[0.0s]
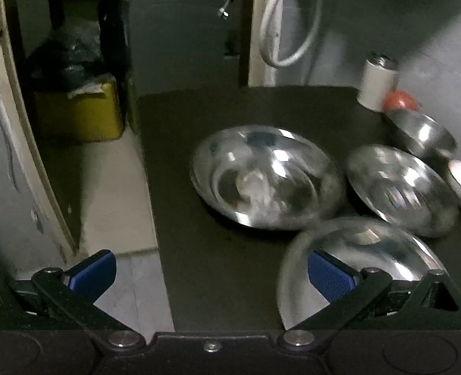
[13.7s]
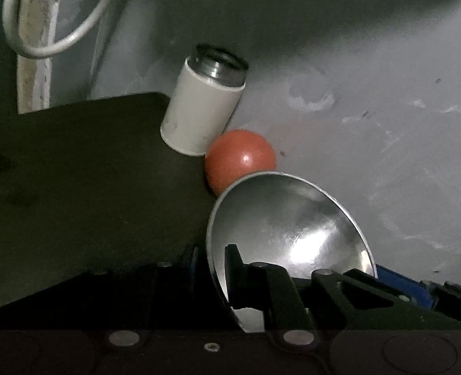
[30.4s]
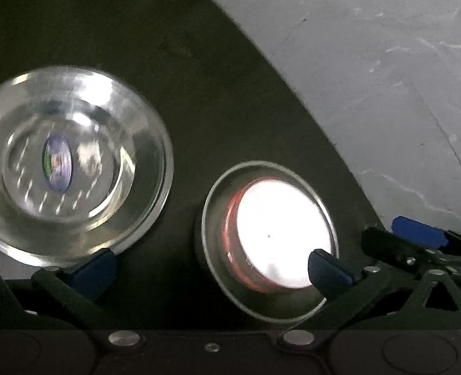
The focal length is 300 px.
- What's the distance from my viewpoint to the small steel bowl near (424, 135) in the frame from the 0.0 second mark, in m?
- That's 0.414 m.
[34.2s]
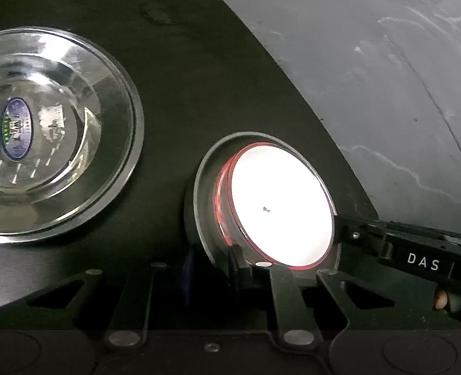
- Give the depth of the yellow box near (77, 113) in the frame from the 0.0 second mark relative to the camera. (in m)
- Approximately 1.520 m.
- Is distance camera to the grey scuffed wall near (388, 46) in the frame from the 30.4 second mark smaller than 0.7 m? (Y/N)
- Y.
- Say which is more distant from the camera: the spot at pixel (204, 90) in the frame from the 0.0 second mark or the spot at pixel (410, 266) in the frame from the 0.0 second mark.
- The spot at pixel (204, 90) in the frame from the 0.0 second mark is more distant.
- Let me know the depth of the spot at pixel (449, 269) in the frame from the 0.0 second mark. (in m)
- Roughly 0.252 m from the viewpoint.
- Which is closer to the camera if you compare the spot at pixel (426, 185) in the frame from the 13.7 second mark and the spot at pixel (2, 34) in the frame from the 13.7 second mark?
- The spot at pixel (426, 185) in the frame from the 13.7 second mark is closest.
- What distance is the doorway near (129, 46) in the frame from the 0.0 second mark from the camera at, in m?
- Looks like 1.000 m.
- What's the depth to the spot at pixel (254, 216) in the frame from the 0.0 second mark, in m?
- 0.268 m.
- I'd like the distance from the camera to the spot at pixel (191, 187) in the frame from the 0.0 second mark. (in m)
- I'd say 0.323 m.
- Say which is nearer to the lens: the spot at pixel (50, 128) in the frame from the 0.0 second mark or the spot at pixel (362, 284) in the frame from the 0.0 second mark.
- Should be the spot at pixel (362, 284) in the frame from the 0.0 second mark.
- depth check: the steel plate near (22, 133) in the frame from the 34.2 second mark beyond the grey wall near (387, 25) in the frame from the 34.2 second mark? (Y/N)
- N.
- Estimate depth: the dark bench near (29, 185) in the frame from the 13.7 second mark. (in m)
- It's about 0.210 m away.
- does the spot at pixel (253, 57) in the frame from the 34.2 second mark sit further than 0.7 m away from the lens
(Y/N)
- N.
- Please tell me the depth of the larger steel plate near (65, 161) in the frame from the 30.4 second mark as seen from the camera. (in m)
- It's about 0.206 m away.
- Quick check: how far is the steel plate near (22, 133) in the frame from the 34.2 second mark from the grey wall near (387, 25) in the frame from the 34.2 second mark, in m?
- roughly 0.379 m
